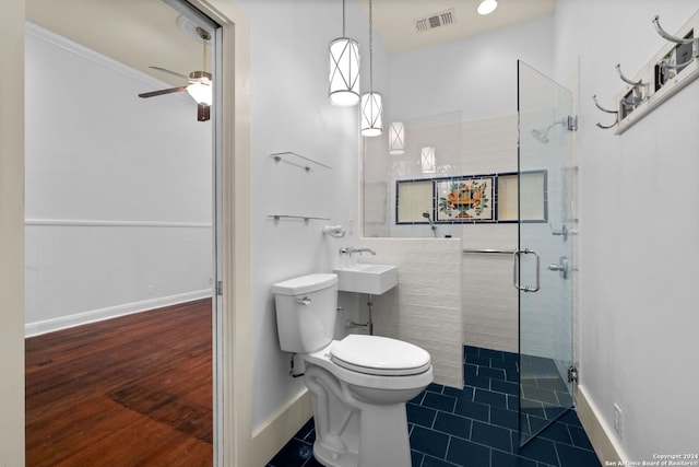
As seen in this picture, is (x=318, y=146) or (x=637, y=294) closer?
(x=637, y=294)

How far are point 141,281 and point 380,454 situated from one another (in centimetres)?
362

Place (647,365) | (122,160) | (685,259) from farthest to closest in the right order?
(122,160) → (647,365) → (685,259)

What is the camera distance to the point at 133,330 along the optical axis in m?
3.16

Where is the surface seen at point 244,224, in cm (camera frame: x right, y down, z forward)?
(-46, -4, 139)

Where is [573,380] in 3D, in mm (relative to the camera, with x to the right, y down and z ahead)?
(1394, 909, 1984)

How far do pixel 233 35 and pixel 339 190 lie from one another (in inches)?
45.5

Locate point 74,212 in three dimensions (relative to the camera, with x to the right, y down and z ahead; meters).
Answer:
(-2.79, -0.21, 3.24)

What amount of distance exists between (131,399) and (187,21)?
2.79 meters

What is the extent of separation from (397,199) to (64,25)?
322cm

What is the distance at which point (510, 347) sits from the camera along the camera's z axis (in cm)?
275

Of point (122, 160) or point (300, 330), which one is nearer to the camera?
point (300, 330)

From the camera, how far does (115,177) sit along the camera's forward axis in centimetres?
361

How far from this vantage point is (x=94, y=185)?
341cm

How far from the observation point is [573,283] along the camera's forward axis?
6.64 ft

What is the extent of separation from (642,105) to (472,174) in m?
1.73

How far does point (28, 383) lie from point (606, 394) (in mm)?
3344

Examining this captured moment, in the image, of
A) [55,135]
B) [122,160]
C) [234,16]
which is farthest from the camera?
[122,160]

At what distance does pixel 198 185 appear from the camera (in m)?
4.51

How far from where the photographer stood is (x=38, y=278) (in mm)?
2867

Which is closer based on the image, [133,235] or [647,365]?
[647,365]

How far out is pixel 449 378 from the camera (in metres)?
2.25

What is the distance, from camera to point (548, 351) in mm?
1900
